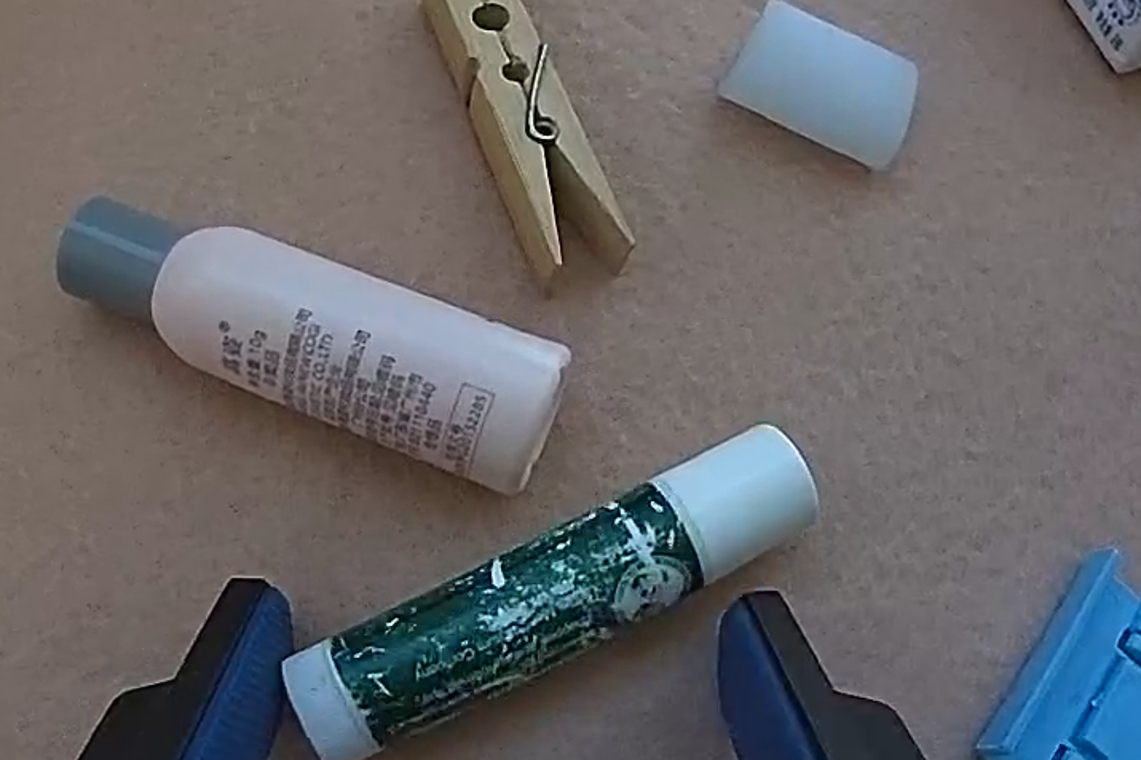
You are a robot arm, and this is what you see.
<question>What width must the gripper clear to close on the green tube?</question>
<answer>0.015 meters</answer>
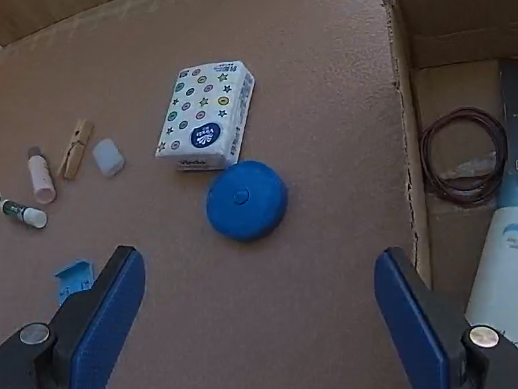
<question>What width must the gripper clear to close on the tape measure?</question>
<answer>0.050 meters</answer>
